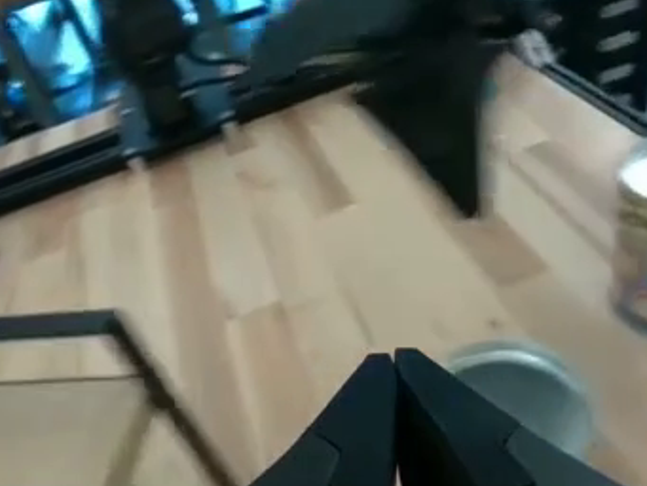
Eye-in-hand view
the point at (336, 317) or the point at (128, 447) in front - the point at (128, 447)
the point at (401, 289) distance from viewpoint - 43.6 centimeters
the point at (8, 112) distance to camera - 248.8 centimeters
